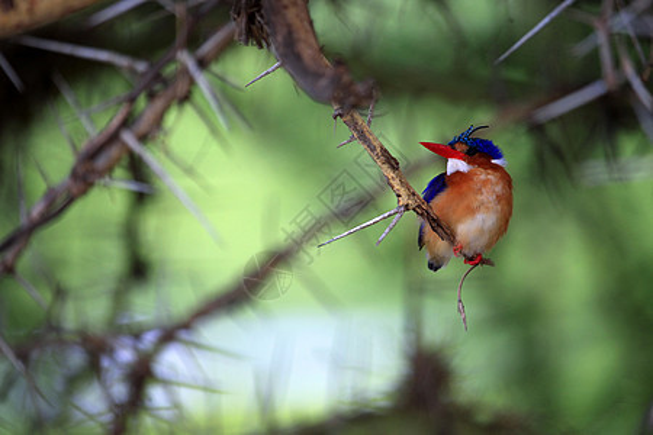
In camera coordinates, the kingfisher bird at (467, 199) has a depth of seven hundred thirty-eight millimetres.
Point (491, 197) lies at roughly seven hundred twenty-nine millimetres from the camera.
Of point (391, 369) and point (486, 195), the lower depth value goes to point (486, 195).
Point (344, 28) sits one thousand ninety-four millimetres from the camera.
A straight line from point (491, 197) to the kingfisher bird at (467, 199) would be seventeen millimetres long.
Measured point to point, point (486, 195) and point (391, 369) are three hundred ninety-eight millimetres apart.
